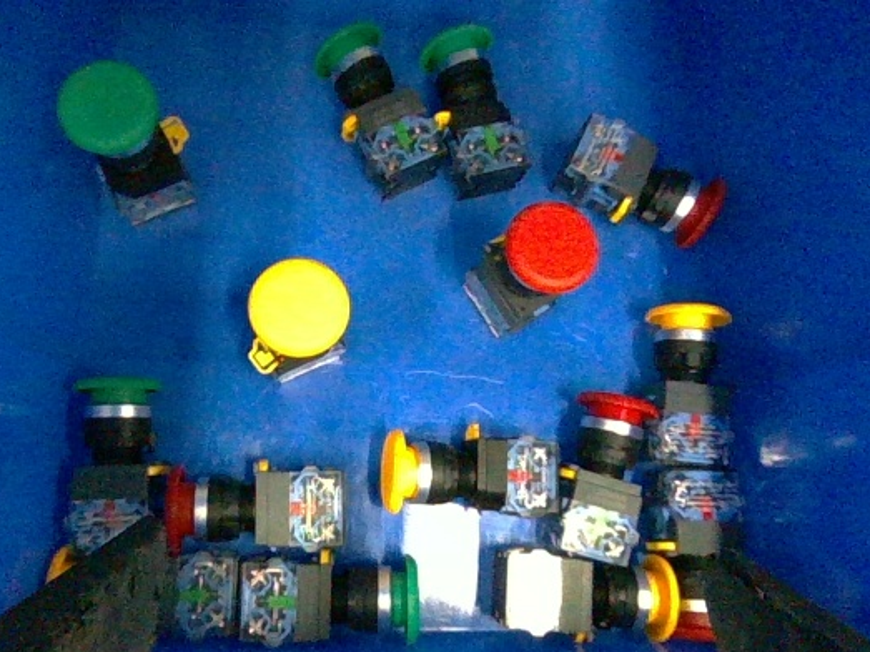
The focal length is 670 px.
How far is the red button at (553, 248) from where the picture was taken?
A) 19.1 inches B) 10.3 inches
B) 10.3 inches
how wide would u say the yellow button at (298, 303) is
A) 2.4 inches B) 1.5 inches C) 1.0 inches
B) 1.5 inches
